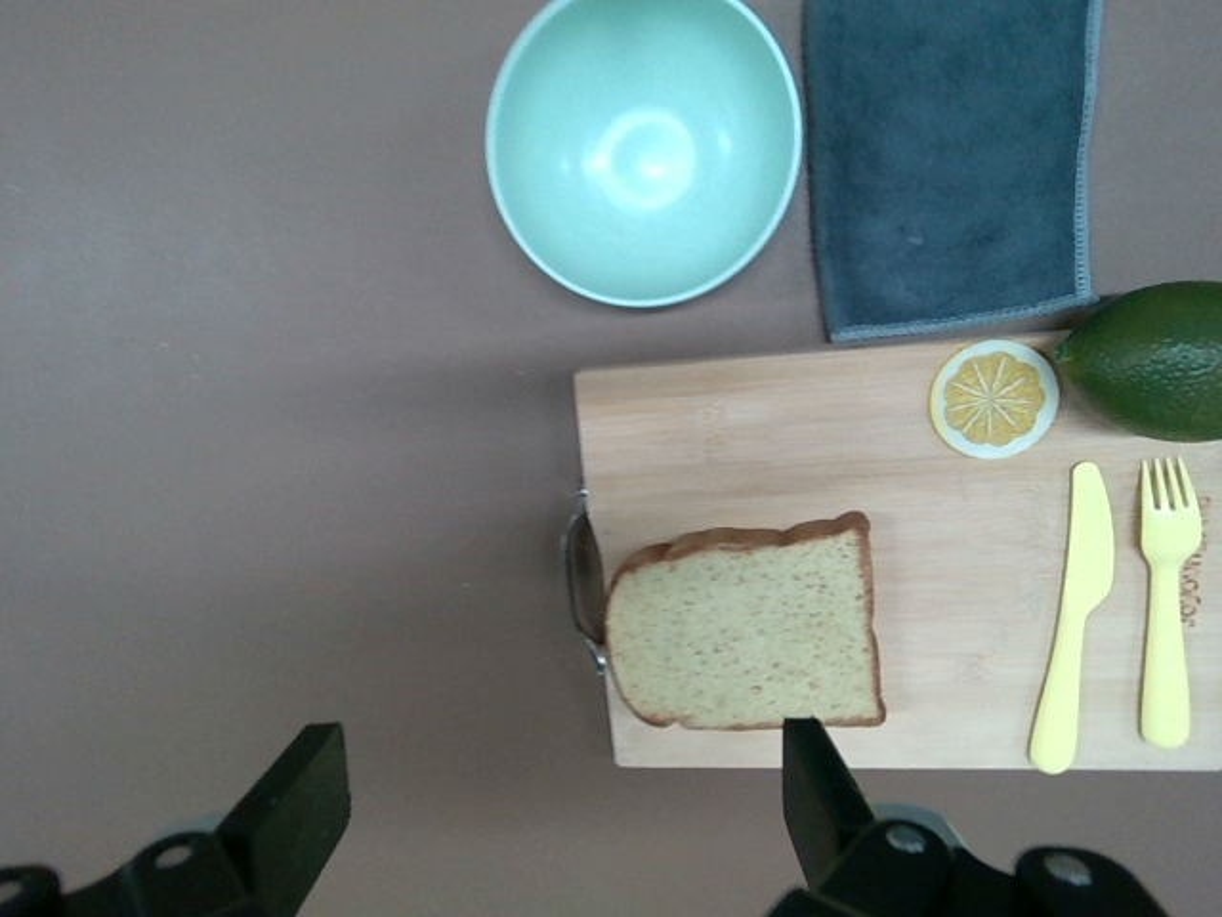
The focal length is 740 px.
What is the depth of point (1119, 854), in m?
0.416
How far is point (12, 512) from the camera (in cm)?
46.5
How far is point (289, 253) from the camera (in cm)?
39.7
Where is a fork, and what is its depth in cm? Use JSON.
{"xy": [1169, 501], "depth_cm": 35.4}
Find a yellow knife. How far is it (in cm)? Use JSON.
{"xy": [1093, 539], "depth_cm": 36.7}
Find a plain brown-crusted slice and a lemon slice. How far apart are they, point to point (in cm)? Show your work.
Plain brown-crusted slice: pixel (739, 629), depth ≈ 39.0 cm
Lemon slice: pixel (995, 396), depth ≈ 35.4 cm
Difference across the image ≈ 16.8 cm
Depth difference = 39.0 - 35.4 = 3.6 cm
Distance = sqrt(difference across the image^2 + depth difference^2) = sqrt(16.8^2 + 3.6^2) = 17.2 cm
